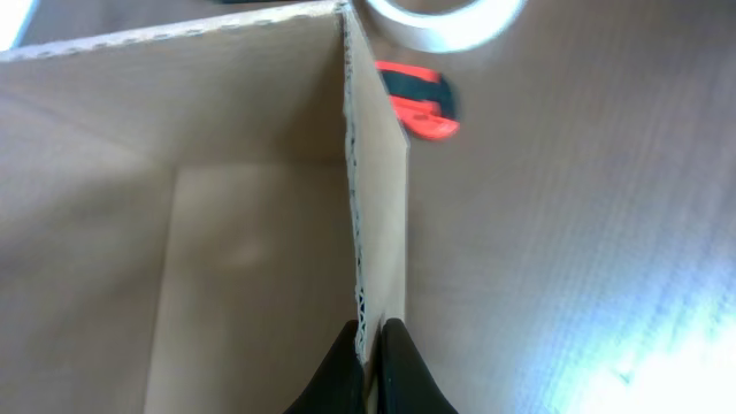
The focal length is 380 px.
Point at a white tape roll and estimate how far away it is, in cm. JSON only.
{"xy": [451, 32], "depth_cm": 19.9}
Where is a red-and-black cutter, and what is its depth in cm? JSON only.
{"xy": [420, 91], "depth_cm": 20.2}
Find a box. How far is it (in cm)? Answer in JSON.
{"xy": [202, 142], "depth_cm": 17.3}
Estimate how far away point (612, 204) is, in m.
0.18
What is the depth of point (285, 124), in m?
0.15
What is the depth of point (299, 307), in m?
0.18
